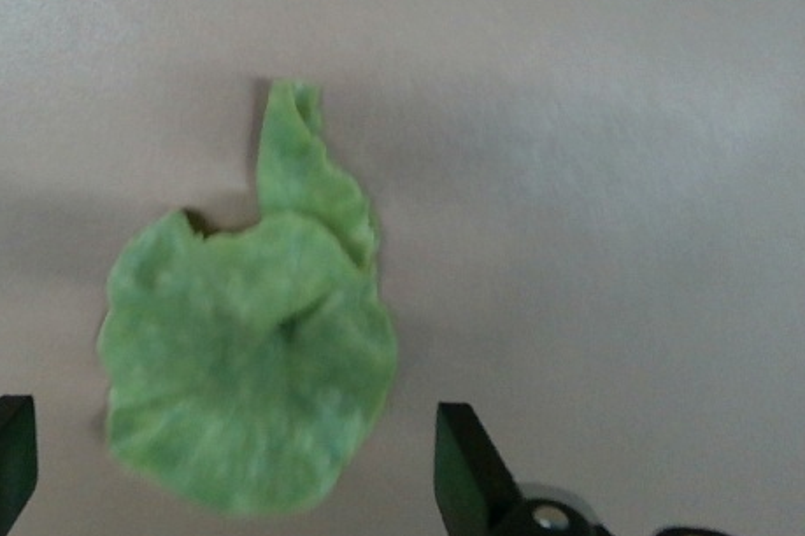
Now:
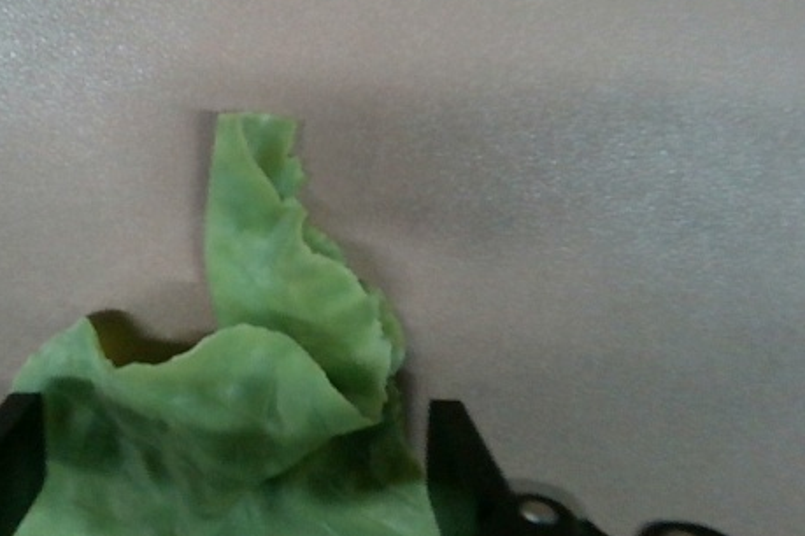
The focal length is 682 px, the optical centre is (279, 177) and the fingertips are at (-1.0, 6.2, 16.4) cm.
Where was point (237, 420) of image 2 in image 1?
[278, 272]
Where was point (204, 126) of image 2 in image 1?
[257, 88]
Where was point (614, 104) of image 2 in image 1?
[518, 86]
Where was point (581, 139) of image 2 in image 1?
[496, 109]
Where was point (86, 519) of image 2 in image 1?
[166, 345]
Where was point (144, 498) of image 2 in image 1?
[207, 330]
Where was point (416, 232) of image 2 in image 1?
[391, 163]
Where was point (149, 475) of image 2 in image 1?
[212, 314]
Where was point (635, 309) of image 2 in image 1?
[525, 219]
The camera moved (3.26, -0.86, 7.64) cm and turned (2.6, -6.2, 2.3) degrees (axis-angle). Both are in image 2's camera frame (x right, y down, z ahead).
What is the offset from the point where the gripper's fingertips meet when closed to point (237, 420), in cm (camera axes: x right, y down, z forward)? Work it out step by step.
Match in image 1: (278, 272)
Lens distortion: small
Corrected for the turn = (278, 272) rotated by (-2.6, 6.2, -2.3) degrees = (357, 303)
Parallax in x = 357 - 237 = 120 px
Pixels from centre = 357 - 279 = 78 px
Depth = (focal length · move right - pixels from centre · move ahead) / parallax = (682 · 3.26 - 78 · 7.64) / 120 = (2223.32 - 595.92) / 120 = 1627.4 / 120 = 13.6 cm
Right of the camera = (x - centre x) · depth / focal length = (237 - 279) · 13.6 / 682 = -0.8 cm
Down from the camera = (y - centre y) · depth / focal length = (420 - 177) · 13.6 / 682 = 4.8 cm
Offset = (right, down, depth) - fingertips = (-0.8, 4.8, 13.6) - (-1.0, 6.2, 16.4) = (0.2, -1.4, -2.8) cm
If I closed now, would that point be between the fingertips? maybe
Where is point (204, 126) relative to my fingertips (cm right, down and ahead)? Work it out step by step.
Match in image 1: (257, 88)
Lens distortion: small
Corrected for the turn = (257, 88) rotated by (-2.6, 6.2, -2.3) degrees = (328, 119)
Parallax in x = 328 - 204 = 124 px
Pixels from centre = 328 - 279 = 49 px
Depth = (focal length · move right - pixels from centre · move ahead) / parallax = (682 · 3.26 - 49 · 7.64) / 124 = (2223.32 - 374.36) / 124 = 1848.96 / 124 = 14.9 cm
Right of the camera = (x - centre x) · depth / focal length = (204 - 279) · 14.9 / 682 = -1.6 cm
Down from the camera = (y - centre y) · depth / focal length = (126 - 177) · 14.9 / 682 = -1.1 cm
Offset = (right, down, depth) - fingertips = (-1.6, -1.1, 14.9) - (-1.0, 6.2, 16.4) = (-0.6, -7.3, -1.5) cm
If I closed now, would that point be between the fingertips? no
